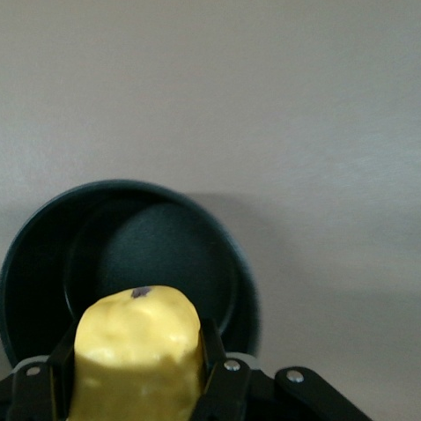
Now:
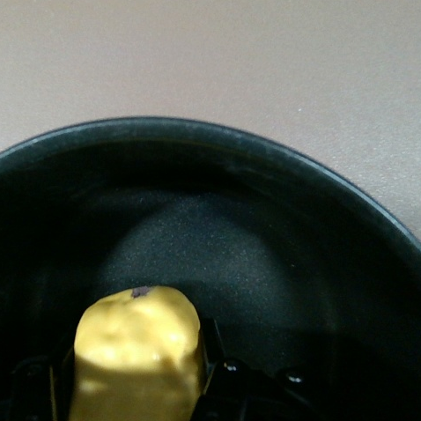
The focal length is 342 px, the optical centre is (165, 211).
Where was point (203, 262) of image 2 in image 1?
[162, 241]
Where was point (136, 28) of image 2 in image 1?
[123, 103]
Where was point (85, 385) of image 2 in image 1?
moved
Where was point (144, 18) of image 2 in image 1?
[127, 97]
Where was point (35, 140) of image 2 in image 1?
[74, 188]
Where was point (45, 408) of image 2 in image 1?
on the gripper
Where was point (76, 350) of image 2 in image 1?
on the gripper
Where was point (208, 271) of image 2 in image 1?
[165, 246]
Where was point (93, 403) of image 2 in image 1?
moved
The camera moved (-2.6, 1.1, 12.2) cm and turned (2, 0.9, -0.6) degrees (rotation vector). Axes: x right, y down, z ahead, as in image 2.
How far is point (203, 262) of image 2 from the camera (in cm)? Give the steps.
In image 1: (162, 241)
Lens distortion: small
With the camera's turn undone = (162, 241) rotated by (-2, -0.9, 0.6) degrees = (156, 253)
Disparity in x = 156 - 203 = -47 px
Pixels from centre = 156 - 165 = -9 px
Depth = (focal length * move right - pixels from centre * move ahead) / disparity = (342 * (-2.6) - (-9) * 12.2) / (-47) = (-889.2 - (-109.8)) / (-47) = -779.4 / (-47) = 16.6 cm
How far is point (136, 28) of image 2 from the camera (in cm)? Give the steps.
In image 1: (123, 103)
Lens distortion: small
With the camera's turn undone = (123, 103) rotated by (-2, -0.9, 0.6) degrees = (119, 115)
Disparity in y = 115 - 28 = 87 px
Pixels from centre = 115 - 211 = -96 px
Depth = (focal length * move down - pixels from centre * move ahead) / disparity = (342 * 1.1 - (-96) * 12.2) / 87 = (376.2 - (-1171.2)) / 87 = 1547.4 / 87 = 17.8 cm
